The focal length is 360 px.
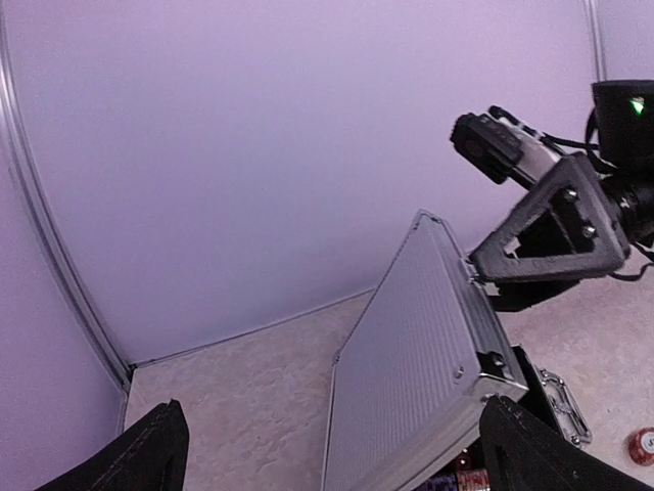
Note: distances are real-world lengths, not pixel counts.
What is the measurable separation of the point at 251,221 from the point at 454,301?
39.9 centimetres

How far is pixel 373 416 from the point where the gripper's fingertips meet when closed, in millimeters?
160

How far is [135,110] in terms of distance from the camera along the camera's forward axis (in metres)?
0.43

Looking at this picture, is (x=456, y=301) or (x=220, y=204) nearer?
(x=456, y=301)

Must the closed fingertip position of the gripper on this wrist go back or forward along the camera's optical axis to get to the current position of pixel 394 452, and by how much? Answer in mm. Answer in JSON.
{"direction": "forward", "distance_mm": 89}

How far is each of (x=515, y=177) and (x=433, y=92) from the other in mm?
387

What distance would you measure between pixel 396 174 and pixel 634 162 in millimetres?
415

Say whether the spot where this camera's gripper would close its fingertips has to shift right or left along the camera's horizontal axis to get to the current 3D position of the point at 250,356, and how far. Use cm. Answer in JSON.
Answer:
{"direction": "left", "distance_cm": 11.8}

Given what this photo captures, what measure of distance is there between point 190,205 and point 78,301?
23.9cm

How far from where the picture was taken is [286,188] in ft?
1.77

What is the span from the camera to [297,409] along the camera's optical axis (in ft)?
1.35

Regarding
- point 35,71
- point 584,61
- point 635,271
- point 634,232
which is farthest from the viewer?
point 584,61

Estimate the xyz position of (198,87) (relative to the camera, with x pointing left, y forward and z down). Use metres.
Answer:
(0.179, 0.446, -0.220)

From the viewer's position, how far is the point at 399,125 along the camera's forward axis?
55.9 cm

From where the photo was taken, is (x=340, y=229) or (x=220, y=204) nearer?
(x=220, y=204)

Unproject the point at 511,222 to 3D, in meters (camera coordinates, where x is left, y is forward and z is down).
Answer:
(-0.093, 0.167, -0.012)

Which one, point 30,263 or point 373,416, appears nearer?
point 373,416

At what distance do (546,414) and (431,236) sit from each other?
0.732ft

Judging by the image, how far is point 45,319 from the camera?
37.9cm

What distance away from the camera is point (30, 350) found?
31.9cm

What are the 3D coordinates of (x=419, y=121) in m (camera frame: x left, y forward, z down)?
(-0.153, 0.567, -0.208)

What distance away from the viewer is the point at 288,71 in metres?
0.48

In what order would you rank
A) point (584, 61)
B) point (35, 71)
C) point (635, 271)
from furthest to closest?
point (584, 61)
point (635, 271)
point (35, 71)

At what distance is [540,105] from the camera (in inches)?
25.01

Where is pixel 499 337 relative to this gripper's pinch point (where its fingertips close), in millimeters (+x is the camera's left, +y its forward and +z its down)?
(-91, 81, -2)

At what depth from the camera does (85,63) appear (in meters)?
0.38

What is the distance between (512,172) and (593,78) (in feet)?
2.54
